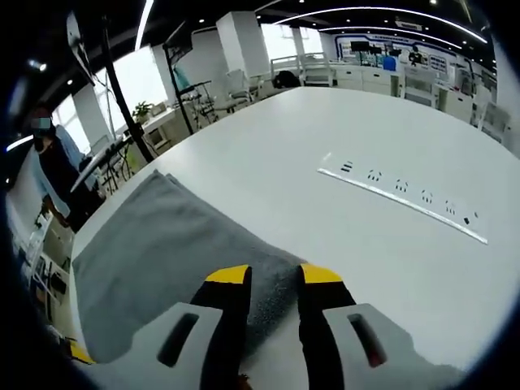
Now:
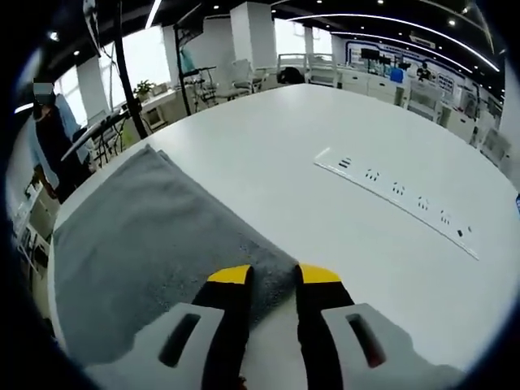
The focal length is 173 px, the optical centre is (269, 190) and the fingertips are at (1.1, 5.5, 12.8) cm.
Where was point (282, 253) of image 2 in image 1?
[293, 257]
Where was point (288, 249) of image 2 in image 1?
[300, 255]
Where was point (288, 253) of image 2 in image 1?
[300, 257]
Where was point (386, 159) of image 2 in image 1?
[386, 155]
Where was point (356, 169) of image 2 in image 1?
[358, 172]
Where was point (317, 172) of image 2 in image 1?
[320, 179]
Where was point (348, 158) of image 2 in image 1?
[350, 162]
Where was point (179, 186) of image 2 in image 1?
[193, 209]
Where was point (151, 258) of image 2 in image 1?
[171, 280]
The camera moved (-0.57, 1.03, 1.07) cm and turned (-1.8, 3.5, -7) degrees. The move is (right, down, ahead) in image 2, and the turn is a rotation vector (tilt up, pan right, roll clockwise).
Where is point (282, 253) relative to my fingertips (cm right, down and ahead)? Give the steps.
Same point in image 1: (293, 257)
Lens distortion: small
Without the rotation = (293, 257) rotated by (1.8, -3.5, 7) degrees = (274, 252)
Shift in x = 274 − 282 = -8 px, too small to triangulate
Estimated depth ≈ 13.6 cm
Right of the camera ≈ 1.1 cm
Down from the camera ≈ 5.2 cm
Offset = (right, down, depth) − fingertips = (1.1, 5.2, 13.6) − (1.1, 5.5, 12.8) = (0.0, -0.3, 0.8) cm
Between the fingers? maybe
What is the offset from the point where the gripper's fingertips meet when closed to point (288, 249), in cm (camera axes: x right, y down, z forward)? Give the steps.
Same point in image 1: (300, 255)
Lens distortion: small
Without the rotation = (300, 255) rotated by (1.8, -3.5, 7) degrees = (281, 251)
Shift in x = 281 − 288 = -7 px, too small to triangulate
Estimated depth ≈ 14.4 cm
Right of the camera ≈ 1.6 cm
Down from the camera ≈ 5.2 cm
Offset = (right, down, depth) − fingertips = (1.6, 5.2, 14.4) − (1.1, 5.5, 12.8) = (0.5, -0.3, 1.6) cm
Between the fingers? no
